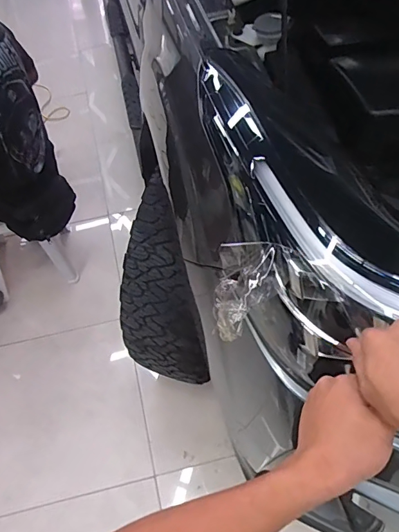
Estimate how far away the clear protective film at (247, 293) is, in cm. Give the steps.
Opposite edges: (246, 241), (234, 341)
True size ≈ 13.4 cm
Size in the image = √((246 - 234)² + (341 - 241)²) = 101 px
Focal length ≈ 420 px
Depth = focal length · true size / size in the image = 420 · 13.4 / 101 = 55.7 cm
